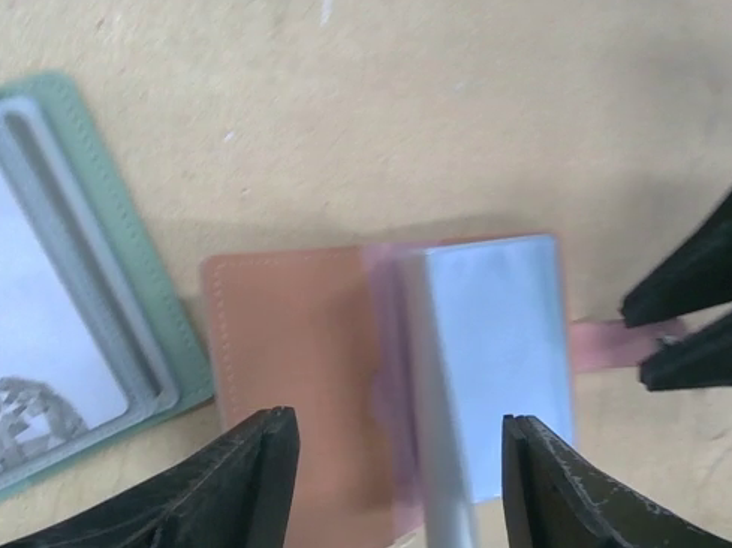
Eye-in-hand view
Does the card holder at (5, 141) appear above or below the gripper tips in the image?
above
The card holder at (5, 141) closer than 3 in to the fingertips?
no
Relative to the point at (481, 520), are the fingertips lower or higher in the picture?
higher
